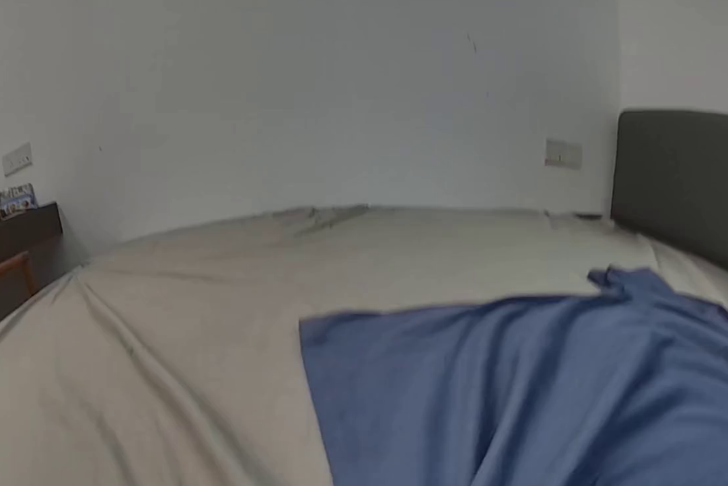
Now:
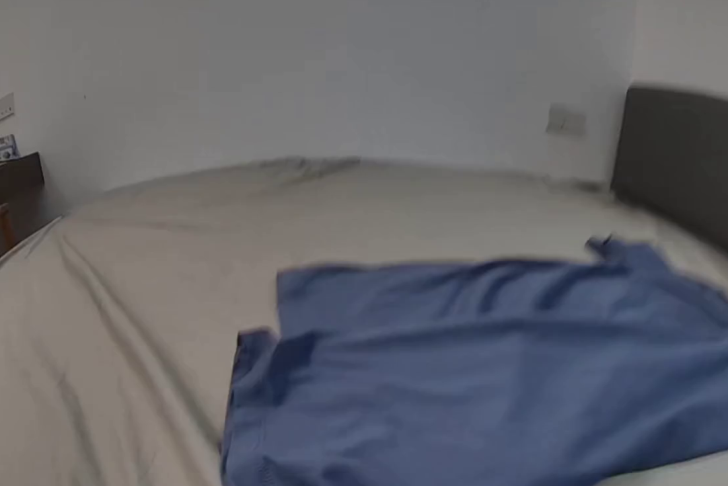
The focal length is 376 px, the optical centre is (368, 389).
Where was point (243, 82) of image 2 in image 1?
[251, 133]
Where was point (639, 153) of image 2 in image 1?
[634, 179]
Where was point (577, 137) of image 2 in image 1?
[573, 169]
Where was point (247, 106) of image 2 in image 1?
[256, 156]
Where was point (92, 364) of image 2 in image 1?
[129, 406]
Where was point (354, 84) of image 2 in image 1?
[357, 132]
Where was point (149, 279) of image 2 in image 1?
[177, 328]
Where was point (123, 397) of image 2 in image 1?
[162, 436]
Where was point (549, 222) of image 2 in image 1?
[547, 259]
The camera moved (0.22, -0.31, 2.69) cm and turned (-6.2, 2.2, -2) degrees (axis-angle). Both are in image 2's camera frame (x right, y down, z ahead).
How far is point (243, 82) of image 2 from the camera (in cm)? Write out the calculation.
Match in image 1: (251, 133)
Lens distortion: too large to triangulate
Depth by eye: about 89.1 cm
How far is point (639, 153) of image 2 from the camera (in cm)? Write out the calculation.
Match in image 1: (634, 179)
Lens distortion: too large to triangulate
Depth by eye: about 100.1 cm
